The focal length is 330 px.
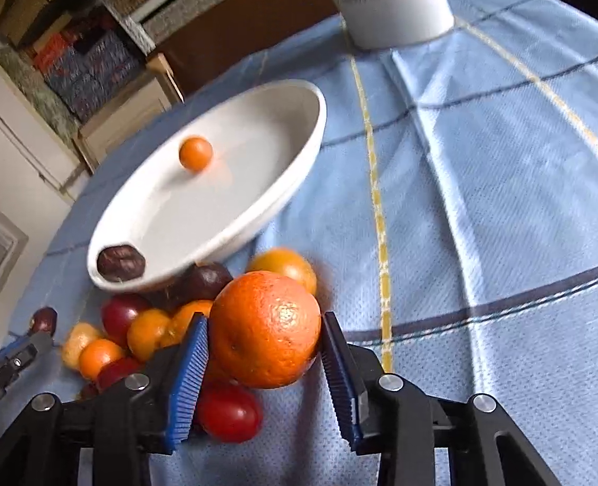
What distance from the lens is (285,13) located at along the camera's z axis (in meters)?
0.931

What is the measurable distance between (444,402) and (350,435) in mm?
28

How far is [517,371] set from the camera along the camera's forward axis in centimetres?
10.0

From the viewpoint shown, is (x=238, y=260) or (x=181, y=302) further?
(x=238, y=260)

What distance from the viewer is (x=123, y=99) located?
1.136 m

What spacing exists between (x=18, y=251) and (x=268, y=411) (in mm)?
1453

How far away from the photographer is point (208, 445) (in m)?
0.140

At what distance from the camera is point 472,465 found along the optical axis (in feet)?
0.170

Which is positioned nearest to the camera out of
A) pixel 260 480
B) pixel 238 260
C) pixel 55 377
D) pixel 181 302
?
pixel 260 480

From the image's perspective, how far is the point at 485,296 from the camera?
12.6 centimetres

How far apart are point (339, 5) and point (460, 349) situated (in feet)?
1.271

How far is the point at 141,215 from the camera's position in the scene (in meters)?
0.324

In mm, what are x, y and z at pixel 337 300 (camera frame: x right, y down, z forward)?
(19, 29, 161)

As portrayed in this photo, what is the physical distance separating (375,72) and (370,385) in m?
0.314

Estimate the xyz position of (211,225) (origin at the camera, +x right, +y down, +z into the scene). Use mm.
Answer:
(-70, -14, 252)

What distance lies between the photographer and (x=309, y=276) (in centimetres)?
16.0

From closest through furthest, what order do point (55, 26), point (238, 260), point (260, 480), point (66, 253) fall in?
point (260, 480) → point (238, 260) → point (66, 253) → point (55, 26)

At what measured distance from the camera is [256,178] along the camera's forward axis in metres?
0.262

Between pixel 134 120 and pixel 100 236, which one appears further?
pixel 134 120

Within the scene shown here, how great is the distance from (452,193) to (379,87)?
0.160 m

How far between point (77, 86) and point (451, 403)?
69.40 inches

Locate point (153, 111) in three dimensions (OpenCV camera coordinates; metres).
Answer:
(-0.583, -0.542, 1.152)
